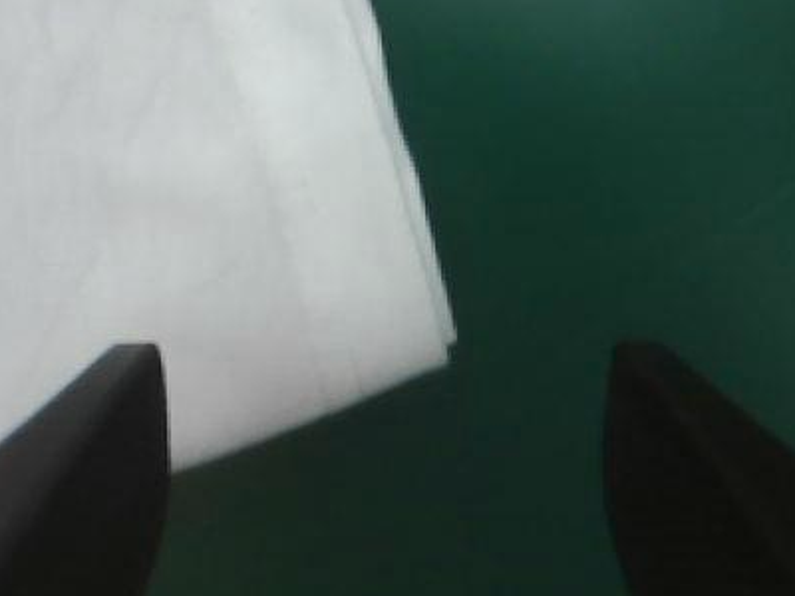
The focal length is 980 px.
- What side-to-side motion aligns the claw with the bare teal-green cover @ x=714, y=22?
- Right: 2.2 inches.
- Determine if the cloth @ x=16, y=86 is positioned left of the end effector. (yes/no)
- Yes.
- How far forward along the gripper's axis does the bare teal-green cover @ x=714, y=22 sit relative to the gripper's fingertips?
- 2.5 inches.
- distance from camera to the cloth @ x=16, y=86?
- 6.5 inches.
